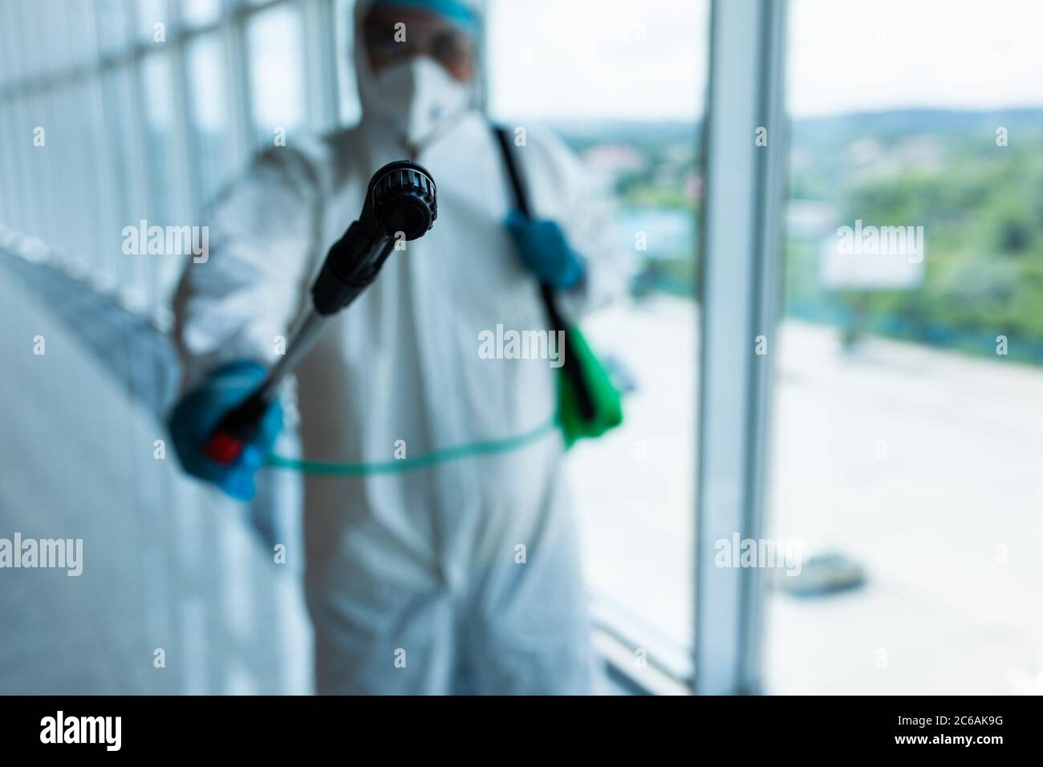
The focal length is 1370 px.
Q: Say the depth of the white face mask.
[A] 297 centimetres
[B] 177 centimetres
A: [B] 177 centimetres
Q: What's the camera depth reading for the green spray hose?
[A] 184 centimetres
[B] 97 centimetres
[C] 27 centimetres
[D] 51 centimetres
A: [A] 184 centimetres
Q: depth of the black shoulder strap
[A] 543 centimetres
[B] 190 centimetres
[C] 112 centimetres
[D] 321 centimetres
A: [B] 190 centimetres
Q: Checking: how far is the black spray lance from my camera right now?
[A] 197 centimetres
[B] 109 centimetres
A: [B] 109 centimetres
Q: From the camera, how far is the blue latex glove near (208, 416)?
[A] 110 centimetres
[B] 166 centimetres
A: [B] 166 centimetres
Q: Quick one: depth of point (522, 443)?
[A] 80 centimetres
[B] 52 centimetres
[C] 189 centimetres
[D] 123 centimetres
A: [C] 189 centimetres
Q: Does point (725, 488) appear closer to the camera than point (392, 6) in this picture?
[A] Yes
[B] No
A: [B] No
